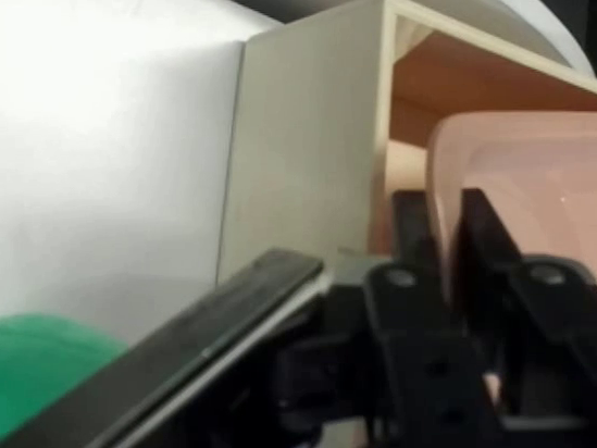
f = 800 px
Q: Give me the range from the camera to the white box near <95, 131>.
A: It's roughly 211mm from the lens.
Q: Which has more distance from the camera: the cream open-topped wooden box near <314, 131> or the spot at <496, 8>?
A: Farther: the spot at <496, 8>
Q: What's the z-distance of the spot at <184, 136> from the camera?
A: The camera is 228mm from the spot at <184, 136>.
